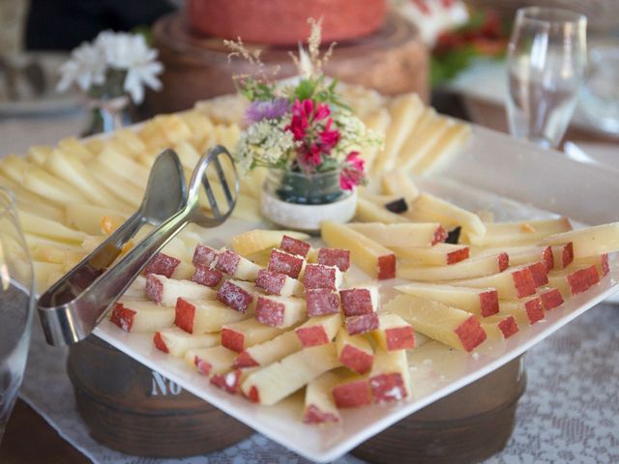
The physical width of the glass of water at 545,72 comes out to 7.6 centimeters.
The real-world width of the flower arrangement at 300,120 is close to 10.5 centimeters.
Of the sliced cheese wedge at 455,269 and the wooden barrel stand at 347,62, the object with the longer maximum extent is the wooden barrel stand.
